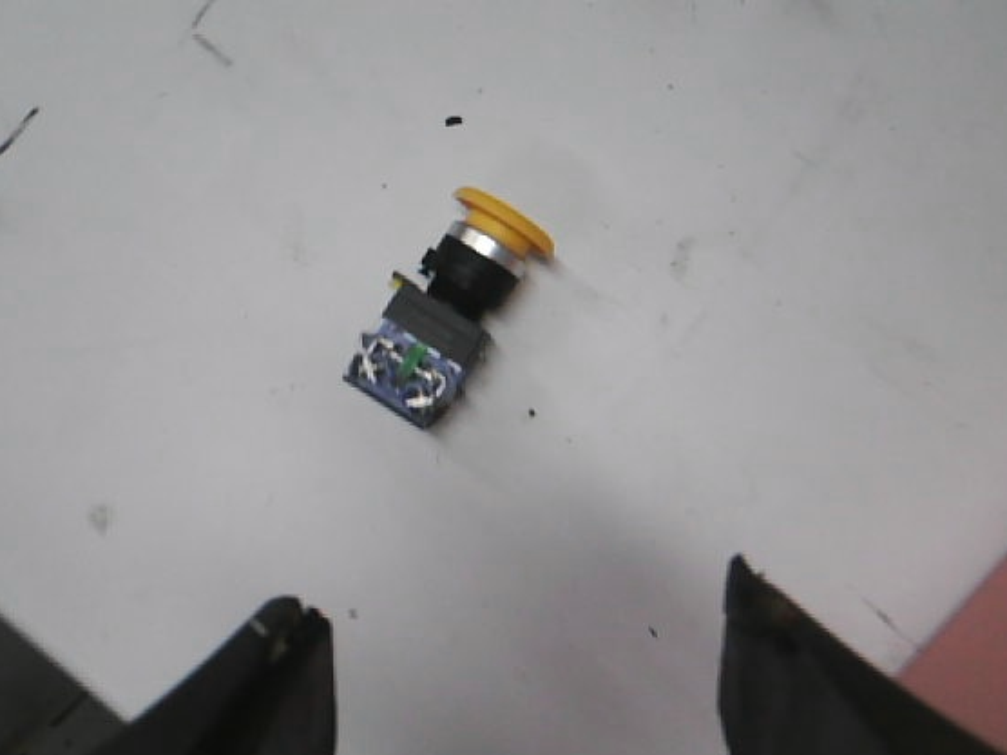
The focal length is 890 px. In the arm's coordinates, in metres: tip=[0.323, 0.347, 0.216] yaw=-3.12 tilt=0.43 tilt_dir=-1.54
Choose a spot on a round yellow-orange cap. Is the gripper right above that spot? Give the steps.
Round yellow-orange cap: at (488, 212)
Where the gripper would land: (525, 542)
Offset right in the picture ~ -0.009 m
Offset up in the picture ~ 0.106 m
Picture right, in the arm's axes = (cos(yaw), sin(yaw)) = (cos(-3.12), sin(-3.12)) = (-1.000, -0.022)
Picture up, in the arm's axes = (-sin(yaw), cos(yaw)) = (0.022, -1.000)
Move = offset right * picture right + offset up * picture up = -0.009 * (-1.000, -0.022) + 0.106 * (0.022, -1.000) = (0.011, -0.106) m
New position = tip + move = (0.323, 0.347) + (0.011, -0.106) = (0.334, 0.241) m
Length of the move = sqrt(0.011**2 + (-0.106)**2) = 0.107 m
Lined up (within 0.02 m)? 0.107 >= 0.02, so no
